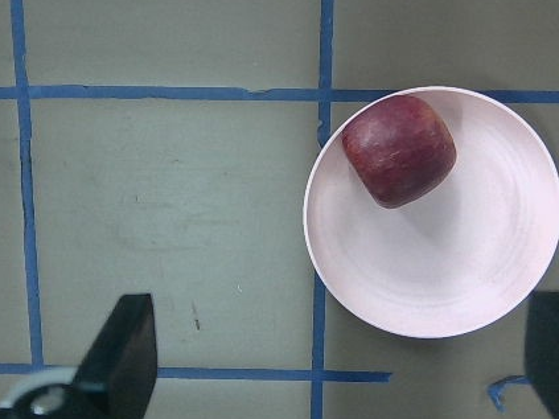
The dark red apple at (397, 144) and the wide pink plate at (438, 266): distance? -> That's roughly 13.9 cm.
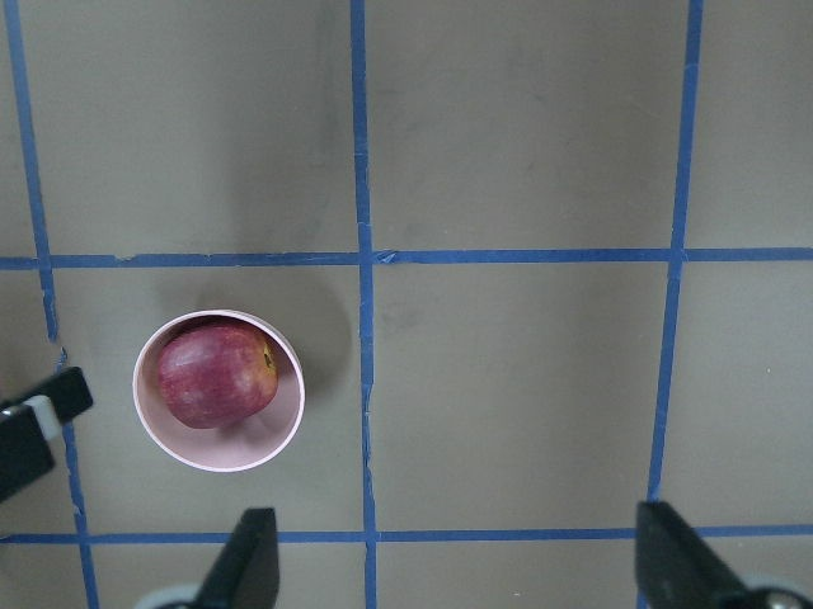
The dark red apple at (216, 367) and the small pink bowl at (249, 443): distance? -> That's roughly 7.8 cm.
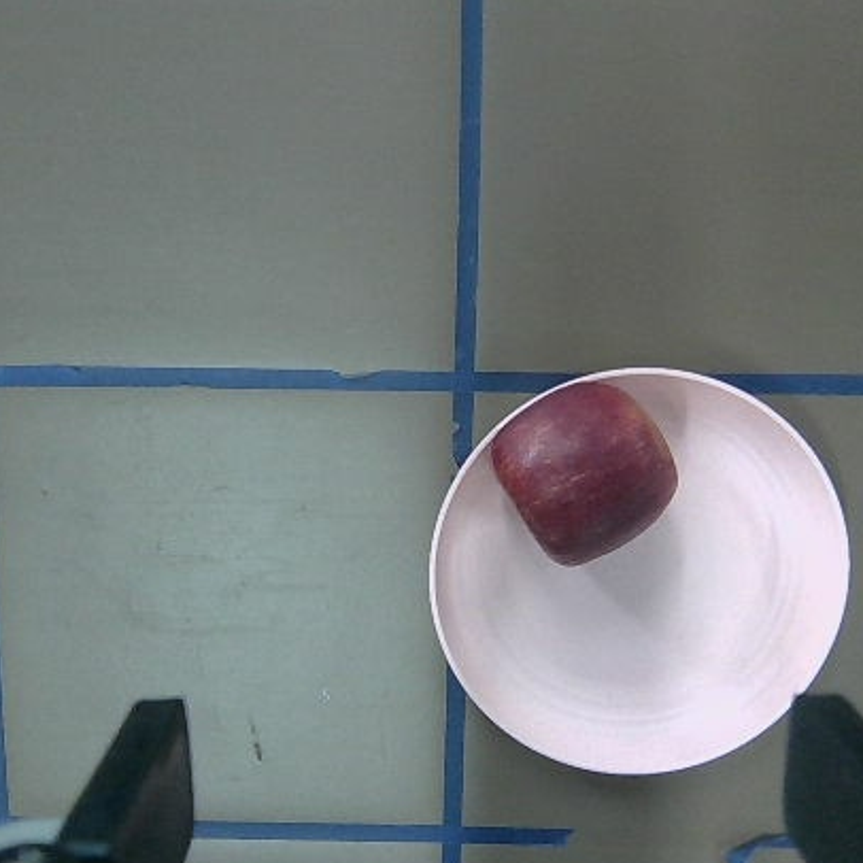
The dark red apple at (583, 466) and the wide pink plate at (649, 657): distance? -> That's roughly 13.8 cm.
